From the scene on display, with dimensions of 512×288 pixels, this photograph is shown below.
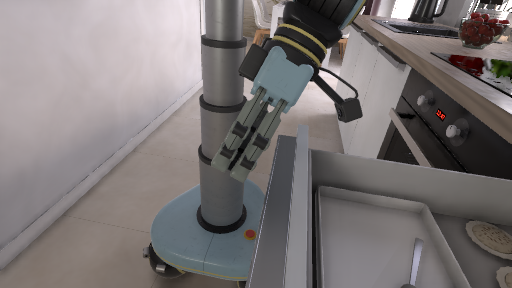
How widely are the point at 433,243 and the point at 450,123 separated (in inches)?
15.65

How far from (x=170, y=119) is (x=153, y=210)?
105.6 centimetres

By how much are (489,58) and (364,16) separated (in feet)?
4.47

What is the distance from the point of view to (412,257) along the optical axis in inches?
14.46

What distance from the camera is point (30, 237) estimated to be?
1147 mm

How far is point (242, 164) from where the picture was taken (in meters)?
0.30

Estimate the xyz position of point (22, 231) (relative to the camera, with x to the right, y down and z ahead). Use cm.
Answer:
(-98.6, 37.0, 111.0)

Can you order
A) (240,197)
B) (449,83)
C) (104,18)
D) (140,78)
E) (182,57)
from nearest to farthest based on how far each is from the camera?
(449,83) < (240,197) < (104,18) < (140,78) < (182,57)

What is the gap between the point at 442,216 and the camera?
44.8 cm

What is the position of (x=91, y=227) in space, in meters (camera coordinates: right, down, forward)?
(-0.782, 0.397, 1.249)

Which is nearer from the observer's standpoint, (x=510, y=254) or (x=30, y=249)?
(x=510, y=254)

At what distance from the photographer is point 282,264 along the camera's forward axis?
0.23 meters

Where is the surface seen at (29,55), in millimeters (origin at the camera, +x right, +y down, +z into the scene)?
(-888, -347, 1030)

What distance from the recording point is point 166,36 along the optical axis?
2045mm

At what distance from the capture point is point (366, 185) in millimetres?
450

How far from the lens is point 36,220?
1164mm

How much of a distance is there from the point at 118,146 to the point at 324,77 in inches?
112.87

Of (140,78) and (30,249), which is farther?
(140,78)

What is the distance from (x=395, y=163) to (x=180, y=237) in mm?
771

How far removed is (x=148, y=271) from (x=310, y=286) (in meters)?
1.06

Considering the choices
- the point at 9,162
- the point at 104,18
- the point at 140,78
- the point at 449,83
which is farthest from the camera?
the point at 140,78

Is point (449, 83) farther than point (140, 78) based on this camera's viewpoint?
No

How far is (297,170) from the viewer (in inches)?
13.45
